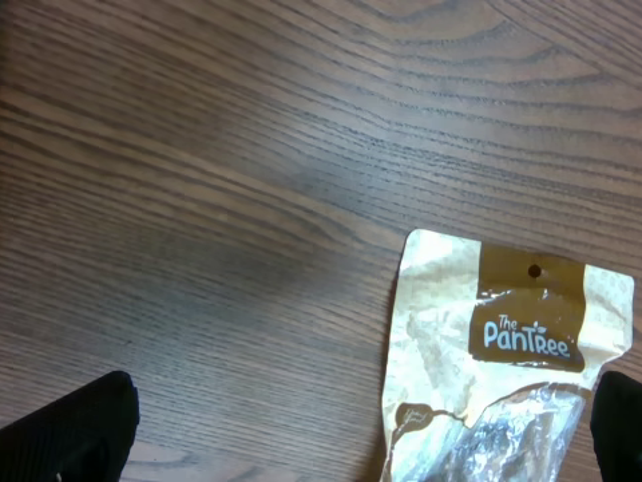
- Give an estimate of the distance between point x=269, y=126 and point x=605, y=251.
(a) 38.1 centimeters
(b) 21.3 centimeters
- (b)
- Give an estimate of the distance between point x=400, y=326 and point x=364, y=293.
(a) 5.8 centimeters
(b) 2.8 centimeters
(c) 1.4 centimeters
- (b)
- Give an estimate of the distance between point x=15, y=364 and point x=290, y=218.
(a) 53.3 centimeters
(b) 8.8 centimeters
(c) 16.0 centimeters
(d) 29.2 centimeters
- (c)
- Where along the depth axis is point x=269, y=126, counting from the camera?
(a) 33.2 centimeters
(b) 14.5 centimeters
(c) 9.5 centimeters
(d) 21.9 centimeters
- (d)
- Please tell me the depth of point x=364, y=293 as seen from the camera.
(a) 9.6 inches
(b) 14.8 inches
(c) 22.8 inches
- (a)
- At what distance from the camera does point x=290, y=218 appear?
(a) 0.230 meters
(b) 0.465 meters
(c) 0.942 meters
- (a)
